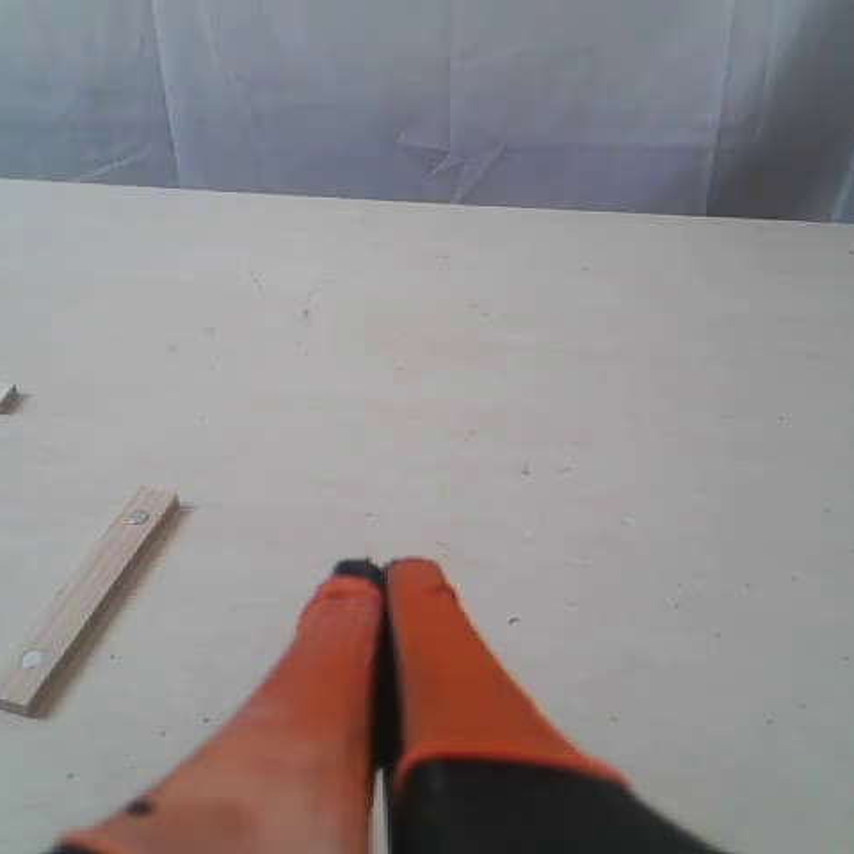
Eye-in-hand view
Quick one: fingertip distance to the dotted stick?
(a) 25.6 centimeters
(b) 15.3 centimeters
(c) 42.8 centimeters
(d) 71.4 centimeters
a
